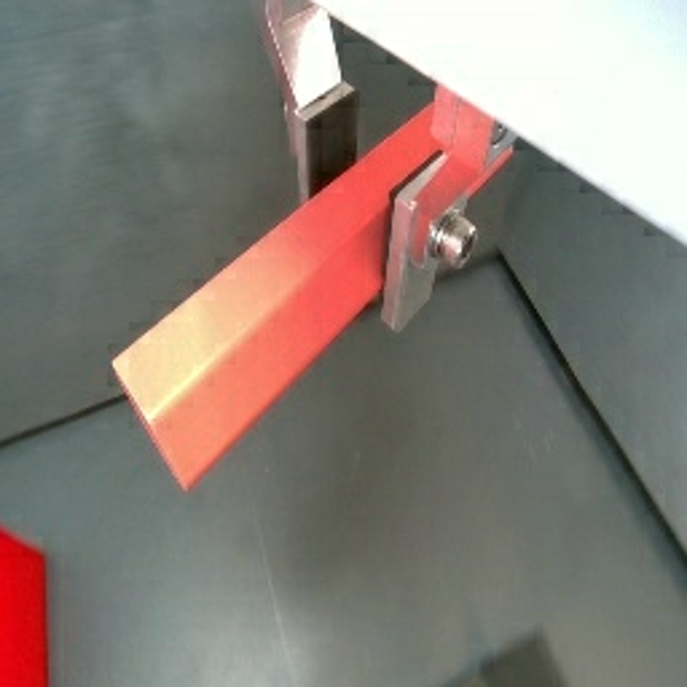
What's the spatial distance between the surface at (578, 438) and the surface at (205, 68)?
~33.1 cm
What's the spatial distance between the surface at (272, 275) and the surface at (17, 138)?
~24.9 cm
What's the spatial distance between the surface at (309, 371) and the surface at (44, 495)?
~19.3 cm
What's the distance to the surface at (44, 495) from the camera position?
~28.1 cm
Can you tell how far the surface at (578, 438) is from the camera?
~30.6 cm
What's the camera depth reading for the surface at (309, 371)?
~32.6 cm
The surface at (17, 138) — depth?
~26.4 cm
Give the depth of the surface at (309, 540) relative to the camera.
~27.2 cm
